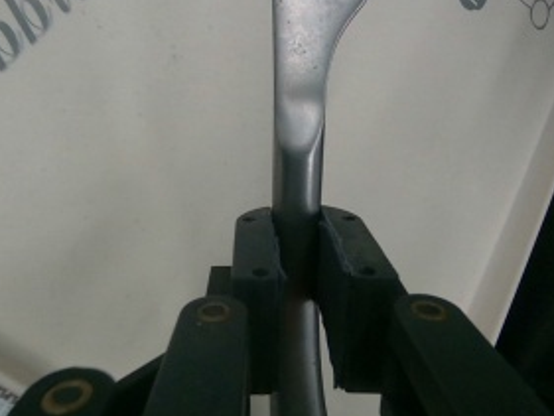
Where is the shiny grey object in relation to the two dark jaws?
It is between the two dark jaws.
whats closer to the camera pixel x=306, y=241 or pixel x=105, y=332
pixel x=306, y=241
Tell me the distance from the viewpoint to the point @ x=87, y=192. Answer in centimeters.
13.7
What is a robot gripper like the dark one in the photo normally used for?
It is normally used for grasping and holding objects so they can be moved.
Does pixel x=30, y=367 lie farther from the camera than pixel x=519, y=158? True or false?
False.
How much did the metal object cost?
The photo can't tell.
